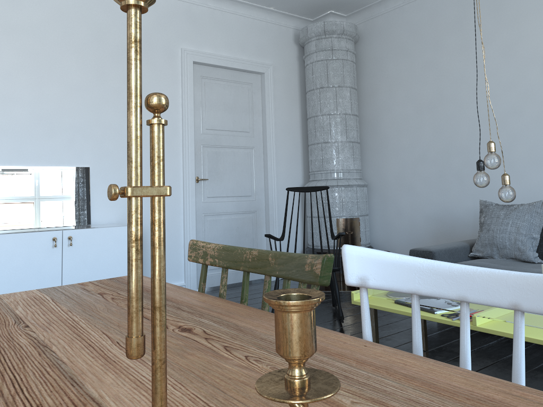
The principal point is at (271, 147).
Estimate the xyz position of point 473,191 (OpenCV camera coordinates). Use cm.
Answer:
(193, 42, 445)

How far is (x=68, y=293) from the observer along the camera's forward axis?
3.56 ft

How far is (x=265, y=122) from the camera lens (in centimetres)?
535

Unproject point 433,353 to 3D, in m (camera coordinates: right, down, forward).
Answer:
(0.93, 1.18, 2.67)

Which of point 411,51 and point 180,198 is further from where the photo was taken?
point 411,51

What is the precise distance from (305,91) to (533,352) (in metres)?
3.81

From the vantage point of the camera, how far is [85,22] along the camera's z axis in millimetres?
4234

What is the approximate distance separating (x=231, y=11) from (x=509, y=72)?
9.53 feet

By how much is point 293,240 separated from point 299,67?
210cm

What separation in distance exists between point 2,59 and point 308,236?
3.50 m

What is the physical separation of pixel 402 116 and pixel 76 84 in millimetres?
3327

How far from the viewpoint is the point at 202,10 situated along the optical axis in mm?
5005

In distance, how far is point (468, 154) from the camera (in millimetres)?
4506

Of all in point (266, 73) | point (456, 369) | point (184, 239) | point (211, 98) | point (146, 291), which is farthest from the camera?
point (266, 73)

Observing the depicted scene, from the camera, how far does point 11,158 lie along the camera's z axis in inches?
148

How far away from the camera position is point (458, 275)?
661 mm

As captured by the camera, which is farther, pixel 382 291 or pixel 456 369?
pixel 382 291

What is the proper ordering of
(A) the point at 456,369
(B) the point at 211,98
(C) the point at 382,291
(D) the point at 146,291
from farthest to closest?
(C) the point at 382,291 > (B) the point at 211,98 > (D) the point at 146,291 > (A) the point at 456,369

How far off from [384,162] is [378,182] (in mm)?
235

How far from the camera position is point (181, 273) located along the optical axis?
4.54 m

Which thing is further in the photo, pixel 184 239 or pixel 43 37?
pixel 184 239

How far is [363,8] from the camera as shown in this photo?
548cm

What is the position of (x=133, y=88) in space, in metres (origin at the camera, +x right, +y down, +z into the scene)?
(-0.10, -0.04, 0.35)
